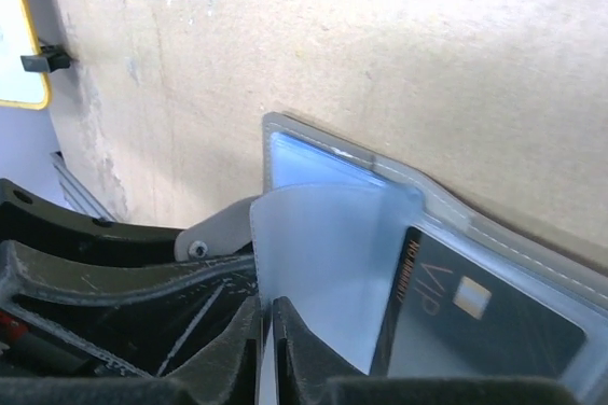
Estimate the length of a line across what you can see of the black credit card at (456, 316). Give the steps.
Physical size ≈ 6.0 cm
Opposite edges: (389, 299), (579, 349)
Apparent size = √((579 - 389)² + (349 - 299)²) = 196 px
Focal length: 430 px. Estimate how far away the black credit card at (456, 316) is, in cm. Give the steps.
Depth = focal length · physical size / apparent size = 430 · 6.0 / 196 = 13.2 cm
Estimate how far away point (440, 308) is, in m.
0.14
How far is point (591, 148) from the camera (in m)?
0.10
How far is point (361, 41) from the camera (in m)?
0.13
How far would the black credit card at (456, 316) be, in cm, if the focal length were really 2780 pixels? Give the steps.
Depth = focal length · physical size / apparent size = 2780 · 6.0 / 196 = 85.1 cm
